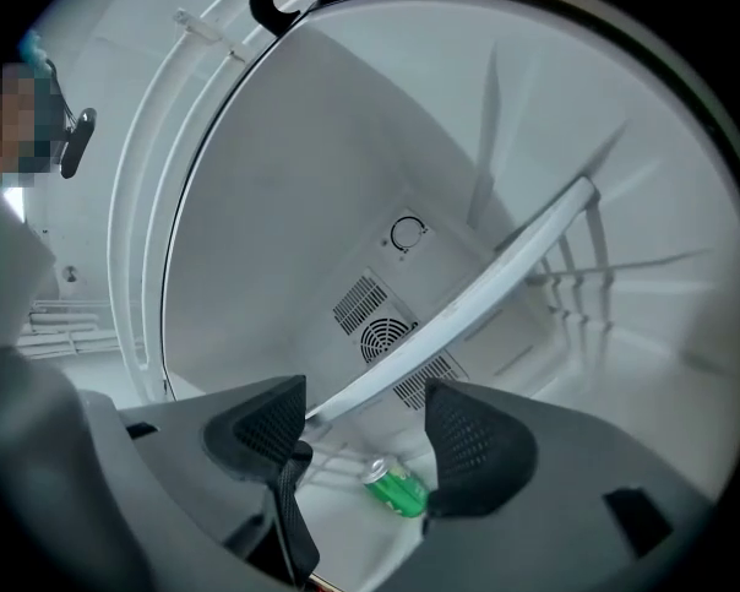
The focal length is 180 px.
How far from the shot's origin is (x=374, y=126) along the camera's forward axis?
0.361ft

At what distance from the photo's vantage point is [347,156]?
126 mm

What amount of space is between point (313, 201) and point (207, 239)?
92mm

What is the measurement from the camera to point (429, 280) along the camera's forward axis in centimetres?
21.9

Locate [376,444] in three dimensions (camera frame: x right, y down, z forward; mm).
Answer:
(13, 250, 264)

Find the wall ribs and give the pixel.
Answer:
[567, 287]

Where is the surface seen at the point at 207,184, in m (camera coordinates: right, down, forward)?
(-0.100, -0.068, 0.078)

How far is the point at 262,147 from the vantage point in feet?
0.274

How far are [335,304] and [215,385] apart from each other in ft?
0.691

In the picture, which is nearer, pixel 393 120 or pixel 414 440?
pixel 393 120

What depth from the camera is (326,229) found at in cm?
18.8

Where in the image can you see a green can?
(400, 488)

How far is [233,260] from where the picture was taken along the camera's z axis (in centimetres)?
13.5

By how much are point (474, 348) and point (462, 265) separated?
101mm

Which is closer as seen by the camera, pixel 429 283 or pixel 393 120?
pixel 393 120

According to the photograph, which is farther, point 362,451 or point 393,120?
point 362,451

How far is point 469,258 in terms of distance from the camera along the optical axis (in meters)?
0.196

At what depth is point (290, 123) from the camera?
0.264ft

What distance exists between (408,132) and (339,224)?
119 mm
